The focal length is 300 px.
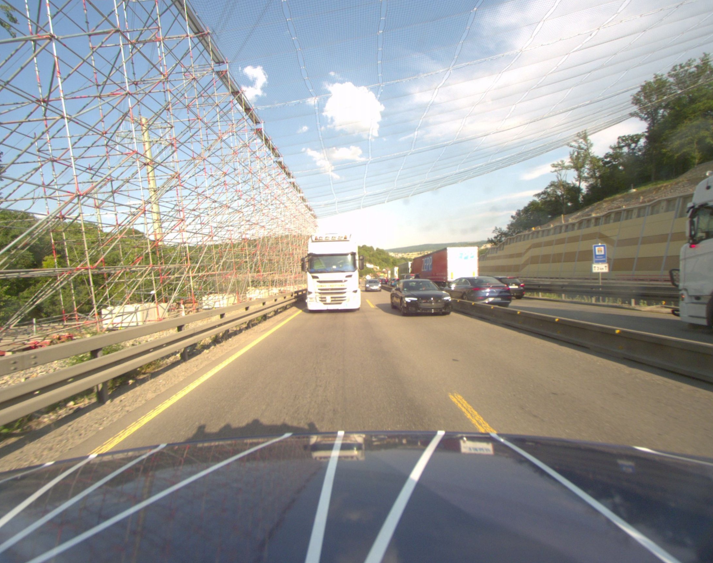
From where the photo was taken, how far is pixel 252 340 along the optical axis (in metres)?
8.27

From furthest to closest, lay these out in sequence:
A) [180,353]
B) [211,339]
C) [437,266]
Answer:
[437,266], [211,339], [180,353]

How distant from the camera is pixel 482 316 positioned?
10704 mm

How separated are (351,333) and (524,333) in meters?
4.69

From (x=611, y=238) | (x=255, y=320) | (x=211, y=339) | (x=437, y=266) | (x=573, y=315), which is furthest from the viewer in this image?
(x=611, y=238)

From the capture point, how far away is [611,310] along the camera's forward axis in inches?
511

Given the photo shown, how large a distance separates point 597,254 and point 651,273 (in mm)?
56367

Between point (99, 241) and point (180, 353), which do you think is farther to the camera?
point (99, 241)

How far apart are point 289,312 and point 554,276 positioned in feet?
281

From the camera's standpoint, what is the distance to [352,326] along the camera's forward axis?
10.2 m

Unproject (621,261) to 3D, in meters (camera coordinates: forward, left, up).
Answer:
(60.82, -51.45, 3.92)

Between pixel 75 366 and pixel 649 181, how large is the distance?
381 feet

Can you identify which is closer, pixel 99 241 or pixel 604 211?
pixel 99 241

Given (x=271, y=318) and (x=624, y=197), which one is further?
(x=624, y=197)

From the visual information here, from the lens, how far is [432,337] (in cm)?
810

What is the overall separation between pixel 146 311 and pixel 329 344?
8420mm

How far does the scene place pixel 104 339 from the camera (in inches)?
335

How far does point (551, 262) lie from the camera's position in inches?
3258

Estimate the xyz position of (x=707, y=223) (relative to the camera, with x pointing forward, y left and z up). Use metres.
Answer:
(7.80, -8.61, 1.43)

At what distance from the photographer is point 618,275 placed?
56.3 metres

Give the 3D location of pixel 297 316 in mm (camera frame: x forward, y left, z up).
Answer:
(13365, 2752, -1607)

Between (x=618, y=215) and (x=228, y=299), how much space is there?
78.0 meters

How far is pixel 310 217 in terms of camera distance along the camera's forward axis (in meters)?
58.2
